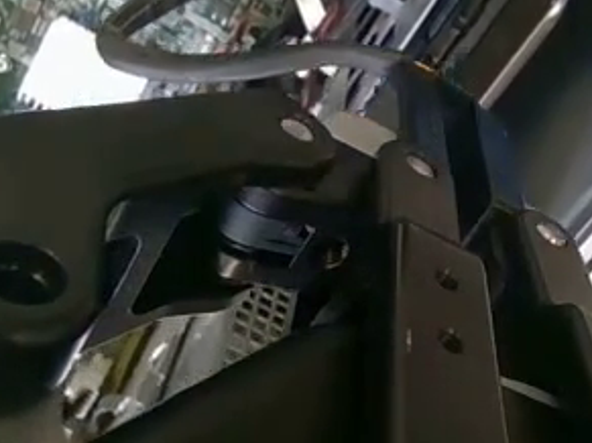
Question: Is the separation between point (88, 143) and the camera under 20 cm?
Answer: yes

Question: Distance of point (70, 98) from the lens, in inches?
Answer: 14.3 in

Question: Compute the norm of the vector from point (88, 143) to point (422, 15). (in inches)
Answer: 5.2 in

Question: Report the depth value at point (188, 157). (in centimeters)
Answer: 9.8 cm

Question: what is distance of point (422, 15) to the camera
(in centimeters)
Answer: 20.3 cm

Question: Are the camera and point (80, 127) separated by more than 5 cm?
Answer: yes

